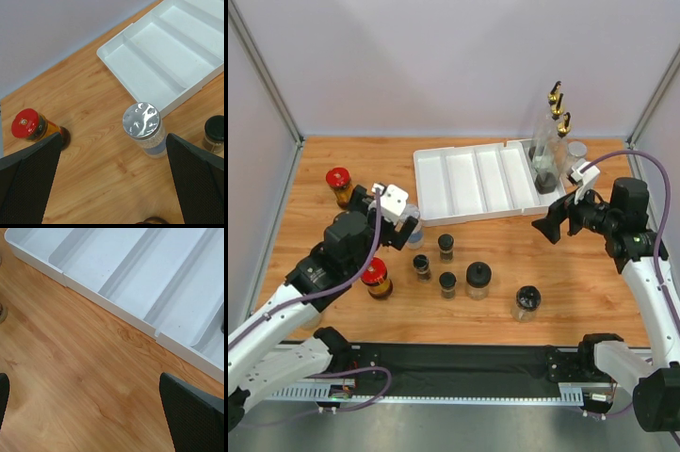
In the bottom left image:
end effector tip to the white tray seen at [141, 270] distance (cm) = 32.2
